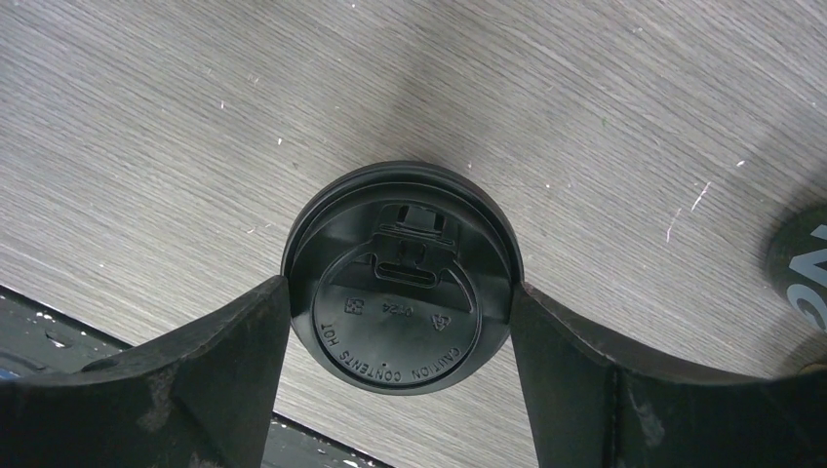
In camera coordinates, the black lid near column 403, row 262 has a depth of 14 cm.
